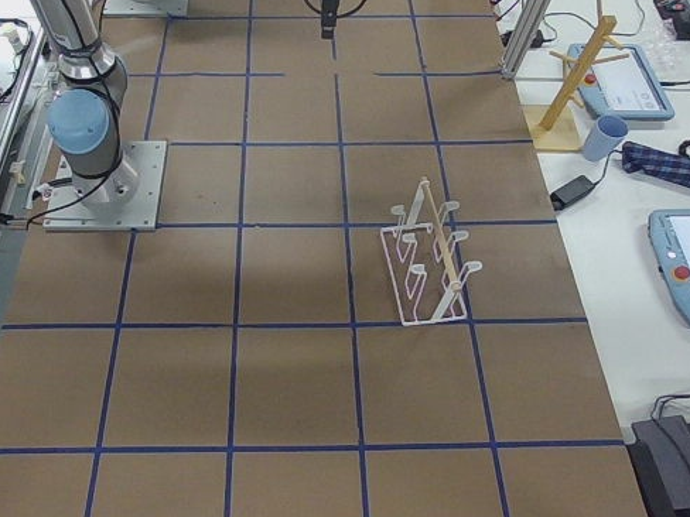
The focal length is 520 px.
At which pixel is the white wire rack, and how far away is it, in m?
(429, 274), 1.110 m
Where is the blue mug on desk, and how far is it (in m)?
(607, 133), 1.297 m
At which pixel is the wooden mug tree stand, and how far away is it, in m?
(549, 127), 1.397 m
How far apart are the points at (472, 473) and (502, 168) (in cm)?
70.4
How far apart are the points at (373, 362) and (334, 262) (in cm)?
23.3
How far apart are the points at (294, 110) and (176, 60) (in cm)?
38.0
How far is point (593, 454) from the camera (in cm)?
93.4
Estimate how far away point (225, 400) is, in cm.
98.5
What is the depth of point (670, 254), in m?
1.181
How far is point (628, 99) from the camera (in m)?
1.420
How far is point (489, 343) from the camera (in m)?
1.033
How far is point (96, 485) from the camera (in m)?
0.915
